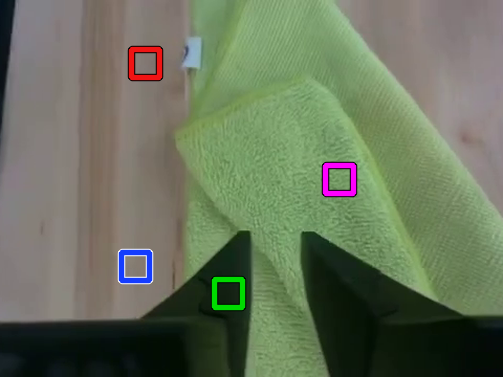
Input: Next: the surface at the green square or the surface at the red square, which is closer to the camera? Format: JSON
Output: {"value": "surface at the green square"}
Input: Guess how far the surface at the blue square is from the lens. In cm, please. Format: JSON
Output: {"value_cm": 19.3}
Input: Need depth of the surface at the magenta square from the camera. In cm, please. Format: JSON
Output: {"value_cm": 17.2}
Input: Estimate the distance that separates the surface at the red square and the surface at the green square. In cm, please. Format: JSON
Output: {"value_cm": 19.0}
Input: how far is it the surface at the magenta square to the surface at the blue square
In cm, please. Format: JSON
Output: {"value_cm": 12.1}
